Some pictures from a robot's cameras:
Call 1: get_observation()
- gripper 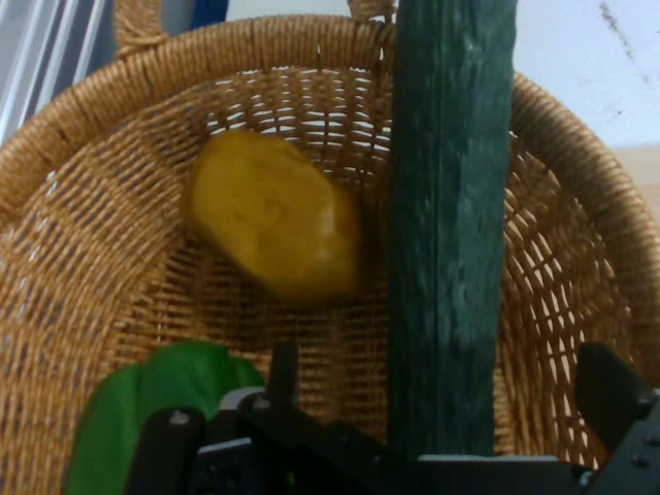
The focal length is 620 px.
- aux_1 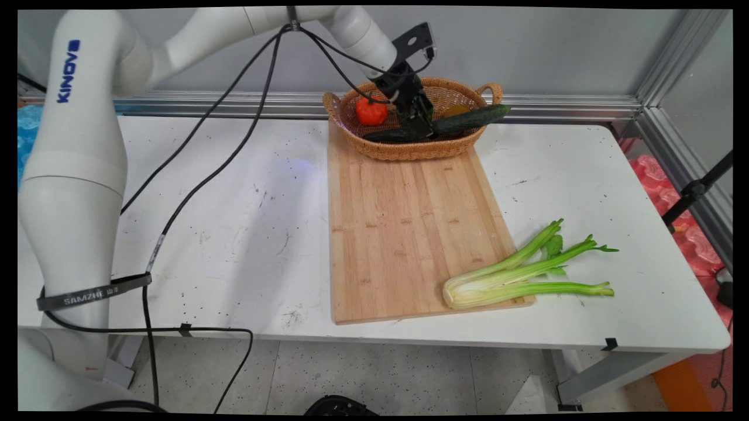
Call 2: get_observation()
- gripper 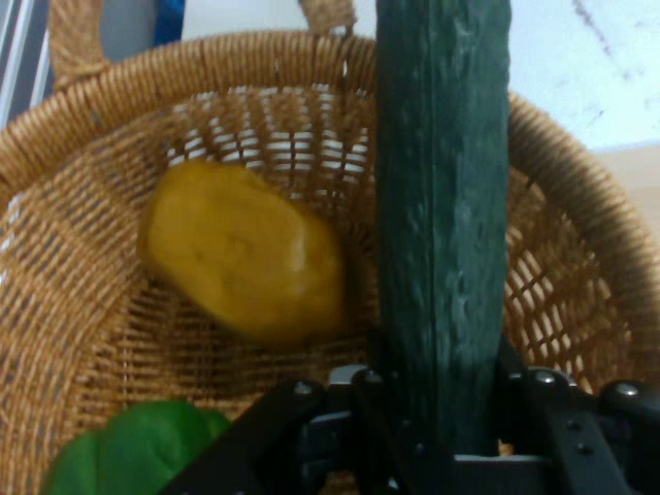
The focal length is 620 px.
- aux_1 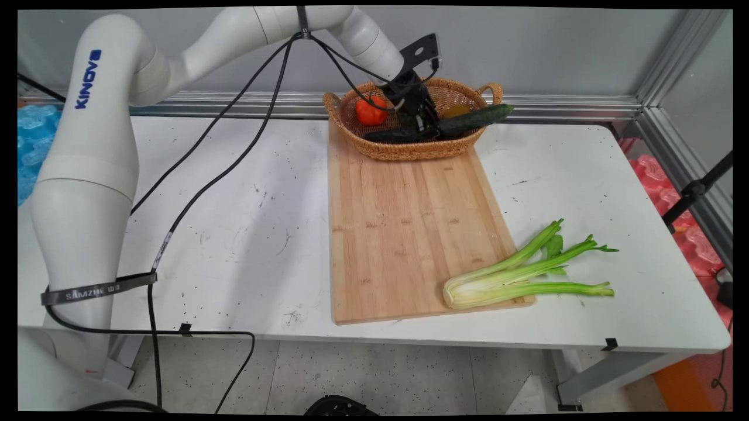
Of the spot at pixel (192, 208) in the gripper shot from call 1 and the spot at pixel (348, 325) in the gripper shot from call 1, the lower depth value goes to the spot at pixel (192, 208) in the gripper shot from call 1.
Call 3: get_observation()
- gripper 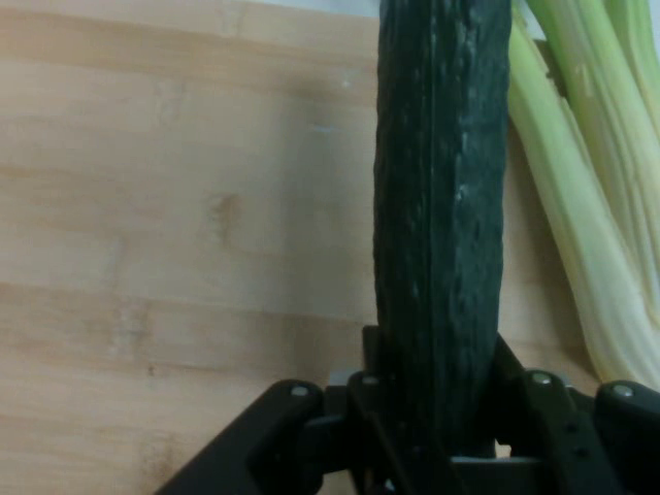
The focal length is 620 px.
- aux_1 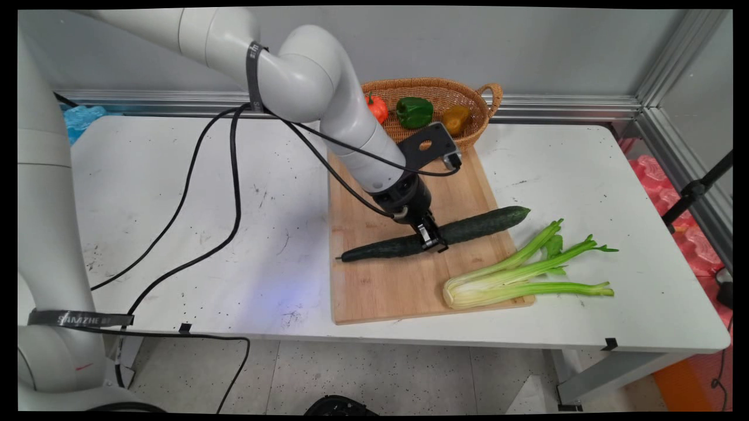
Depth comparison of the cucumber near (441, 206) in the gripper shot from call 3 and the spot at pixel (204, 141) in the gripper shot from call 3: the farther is the spot at pixel (204, 141) in the gripper shot from call 3.
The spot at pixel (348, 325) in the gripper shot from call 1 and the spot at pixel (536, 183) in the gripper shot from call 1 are 10.1 cm apart.
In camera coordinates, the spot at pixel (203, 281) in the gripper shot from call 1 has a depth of 29.0 cm.
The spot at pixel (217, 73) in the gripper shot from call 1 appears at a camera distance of 25.4 cm.
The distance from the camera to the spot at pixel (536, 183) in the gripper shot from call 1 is 23.4 cm.
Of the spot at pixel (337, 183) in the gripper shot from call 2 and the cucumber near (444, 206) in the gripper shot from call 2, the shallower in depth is the cucumber near (444, 206) in the gripper shot from call 2.
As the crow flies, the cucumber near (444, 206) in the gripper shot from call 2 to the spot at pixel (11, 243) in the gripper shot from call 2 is 17.6 cm.
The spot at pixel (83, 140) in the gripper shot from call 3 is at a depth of 25.6 cm.
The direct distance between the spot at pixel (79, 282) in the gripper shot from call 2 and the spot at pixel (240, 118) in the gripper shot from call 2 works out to 9.5 cm.
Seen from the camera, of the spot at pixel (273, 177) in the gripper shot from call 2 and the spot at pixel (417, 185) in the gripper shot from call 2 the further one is the spot at pixel (273, 177) in the gripper shot from call 2.
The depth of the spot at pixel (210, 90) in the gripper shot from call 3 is 26.6 cm.
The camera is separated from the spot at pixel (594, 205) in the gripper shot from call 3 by 22.3 cm.
